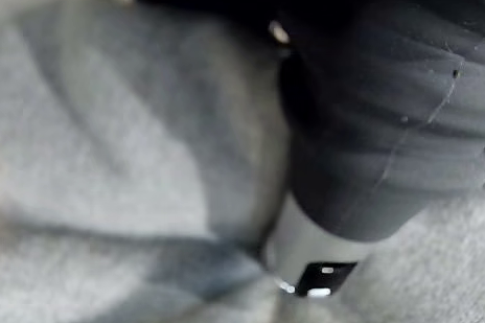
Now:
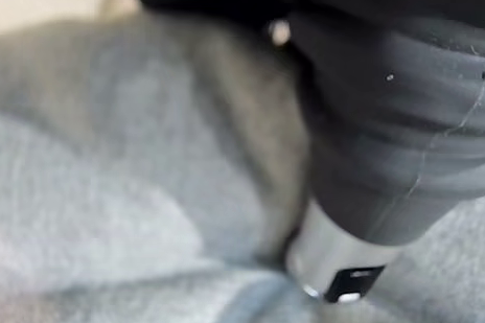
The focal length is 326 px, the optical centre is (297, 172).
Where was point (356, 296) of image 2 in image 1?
[326, 292]
